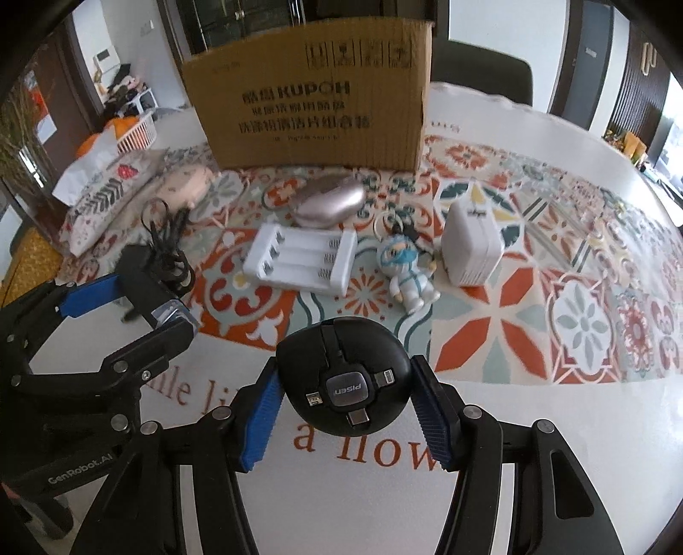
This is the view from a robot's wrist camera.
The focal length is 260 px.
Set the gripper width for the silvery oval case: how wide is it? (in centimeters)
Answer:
~5.8 cm
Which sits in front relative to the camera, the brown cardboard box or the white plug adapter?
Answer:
the white plug adapter
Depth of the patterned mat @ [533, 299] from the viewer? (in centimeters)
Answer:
~16.1 cm
